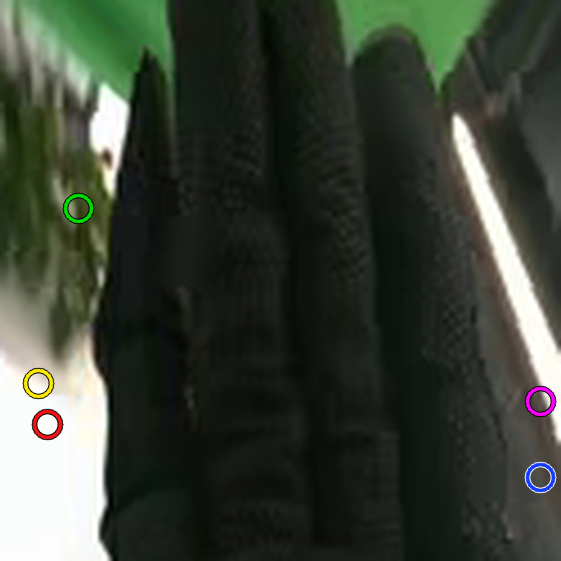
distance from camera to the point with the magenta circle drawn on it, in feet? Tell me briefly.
Maybe 5.8 ft.

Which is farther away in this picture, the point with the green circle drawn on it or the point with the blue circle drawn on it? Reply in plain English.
Looks like the point with the green circle drawn on it.

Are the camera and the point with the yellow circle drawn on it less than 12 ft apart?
Yes

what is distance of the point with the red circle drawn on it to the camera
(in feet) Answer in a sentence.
I'd estimate 6.2 ft.

